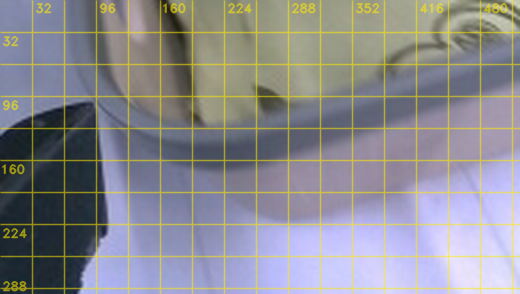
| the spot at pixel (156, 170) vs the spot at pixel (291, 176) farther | spot at pixel (156, 170) |
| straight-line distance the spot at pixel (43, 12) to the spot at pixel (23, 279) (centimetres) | 21.4 |
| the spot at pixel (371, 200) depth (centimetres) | 19.9 |
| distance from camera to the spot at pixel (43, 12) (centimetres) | 26.3 |
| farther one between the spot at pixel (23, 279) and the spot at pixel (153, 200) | spot at pixel (153, 200) |
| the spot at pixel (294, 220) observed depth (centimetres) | 20.1 |
